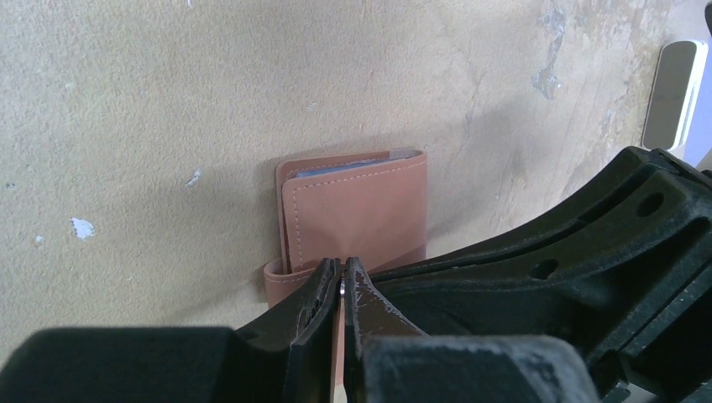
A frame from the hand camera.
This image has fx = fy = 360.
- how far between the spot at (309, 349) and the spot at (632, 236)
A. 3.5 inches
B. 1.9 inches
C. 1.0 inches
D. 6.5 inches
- A
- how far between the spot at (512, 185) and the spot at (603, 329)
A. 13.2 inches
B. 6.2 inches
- B
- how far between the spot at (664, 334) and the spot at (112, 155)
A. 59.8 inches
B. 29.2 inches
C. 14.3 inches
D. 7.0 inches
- D
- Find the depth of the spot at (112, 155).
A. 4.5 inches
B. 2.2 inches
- A
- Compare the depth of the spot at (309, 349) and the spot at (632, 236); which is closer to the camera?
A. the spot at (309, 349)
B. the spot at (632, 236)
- A
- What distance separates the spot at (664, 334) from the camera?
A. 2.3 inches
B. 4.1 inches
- B
